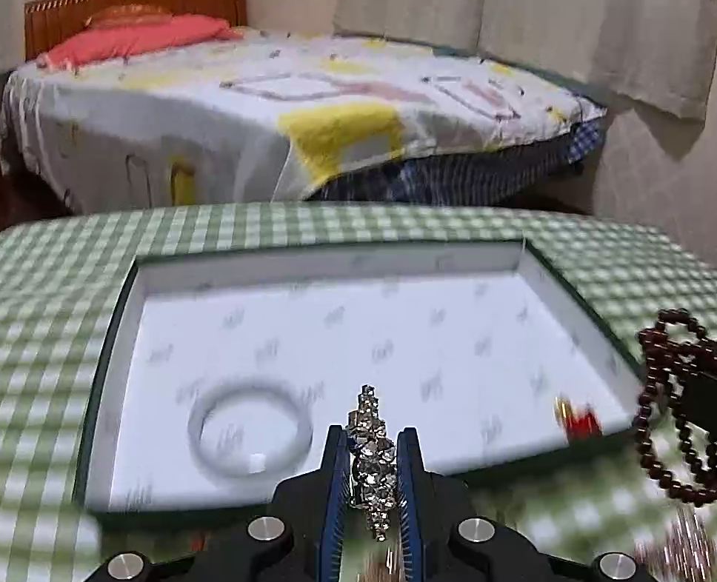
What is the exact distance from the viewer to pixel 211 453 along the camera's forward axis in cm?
22.4

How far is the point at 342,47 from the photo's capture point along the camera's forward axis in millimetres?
1561

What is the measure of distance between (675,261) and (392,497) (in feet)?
1.827

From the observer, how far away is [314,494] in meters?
0.090

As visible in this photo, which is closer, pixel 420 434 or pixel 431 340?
pixel 420 434

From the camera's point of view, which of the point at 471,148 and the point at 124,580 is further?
the point at 471,148

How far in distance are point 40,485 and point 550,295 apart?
386mm

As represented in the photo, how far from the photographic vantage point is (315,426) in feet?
0.809

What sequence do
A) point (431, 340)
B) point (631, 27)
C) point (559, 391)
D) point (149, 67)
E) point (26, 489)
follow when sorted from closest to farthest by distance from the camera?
1. point (26, 489)
2. point (559, 391)
3. point (431, 340)
4. point (149, 67)
5. point (631, 27)

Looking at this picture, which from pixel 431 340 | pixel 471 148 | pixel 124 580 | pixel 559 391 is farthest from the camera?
pixel 471 148

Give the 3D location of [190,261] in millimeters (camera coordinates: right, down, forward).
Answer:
(-127, -24, 331)

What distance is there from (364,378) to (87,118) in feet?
3.284

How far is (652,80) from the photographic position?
1.229 m

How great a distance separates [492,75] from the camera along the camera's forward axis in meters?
1.300

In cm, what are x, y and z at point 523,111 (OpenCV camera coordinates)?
(42.8, -48.2, 109.0)

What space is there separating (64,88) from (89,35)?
86.9cm

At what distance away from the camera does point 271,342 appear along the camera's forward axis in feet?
0.990

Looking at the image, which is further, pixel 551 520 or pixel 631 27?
pixel 631 27

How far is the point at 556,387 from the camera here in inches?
11.11

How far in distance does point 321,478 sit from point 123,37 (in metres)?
2.142

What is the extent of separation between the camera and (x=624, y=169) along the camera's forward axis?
58.39 inches

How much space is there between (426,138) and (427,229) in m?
0.281

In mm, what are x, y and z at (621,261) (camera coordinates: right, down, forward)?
(296, -38, 455)
